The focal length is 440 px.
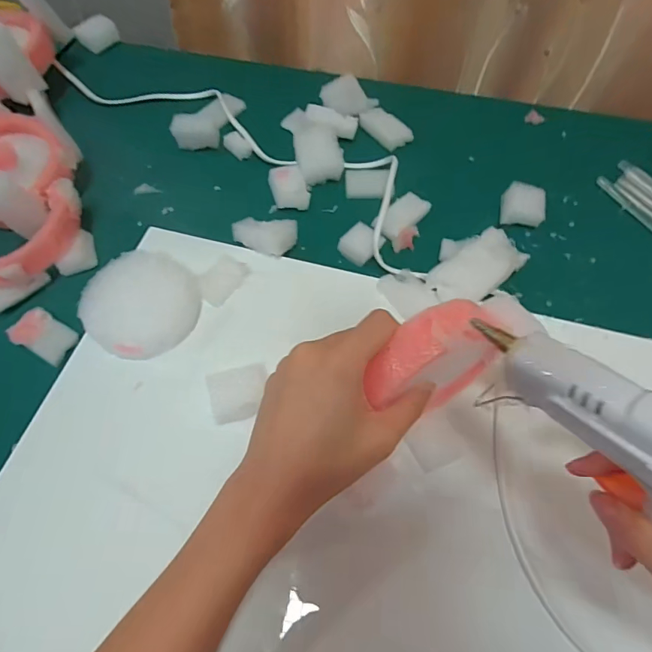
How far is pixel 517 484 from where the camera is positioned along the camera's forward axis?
0.282 m

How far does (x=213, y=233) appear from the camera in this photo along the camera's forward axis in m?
0.395

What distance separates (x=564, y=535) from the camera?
0.878 feet

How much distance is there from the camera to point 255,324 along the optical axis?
352 mm

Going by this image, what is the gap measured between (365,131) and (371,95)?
0.210ft

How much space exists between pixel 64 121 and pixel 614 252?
0.546 metres

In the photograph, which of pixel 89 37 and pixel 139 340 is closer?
pixel 139 340

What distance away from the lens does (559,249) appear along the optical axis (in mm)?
389

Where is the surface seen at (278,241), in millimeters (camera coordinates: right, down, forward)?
(-39, -70, 366)

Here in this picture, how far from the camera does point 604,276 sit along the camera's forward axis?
1.233 ft

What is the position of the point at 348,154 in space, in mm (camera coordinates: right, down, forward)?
(23, -170, 438)

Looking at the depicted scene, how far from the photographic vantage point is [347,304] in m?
0.358

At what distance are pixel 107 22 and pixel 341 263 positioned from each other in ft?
1.390

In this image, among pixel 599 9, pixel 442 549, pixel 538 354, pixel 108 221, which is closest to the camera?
pixel 538 354

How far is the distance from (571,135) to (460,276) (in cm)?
24.5

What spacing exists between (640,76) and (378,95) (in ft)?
0.907

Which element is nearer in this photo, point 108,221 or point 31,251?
point 31,251

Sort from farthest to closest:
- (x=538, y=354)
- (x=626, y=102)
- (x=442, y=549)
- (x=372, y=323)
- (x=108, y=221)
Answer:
(x=626, y=102), (x=108, y=221), (x=442, y=549), (x=372, y=323), (x=538, y=354)

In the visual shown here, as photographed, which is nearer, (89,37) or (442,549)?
(442,549)

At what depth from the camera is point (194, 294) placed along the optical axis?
13.39 inches

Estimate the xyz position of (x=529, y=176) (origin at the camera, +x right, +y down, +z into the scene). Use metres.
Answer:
(0.198, -0.146, 0.430)

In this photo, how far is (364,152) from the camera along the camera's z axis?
17.27 inches

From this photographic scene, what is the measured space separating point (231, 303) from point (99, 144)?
24.0 cm
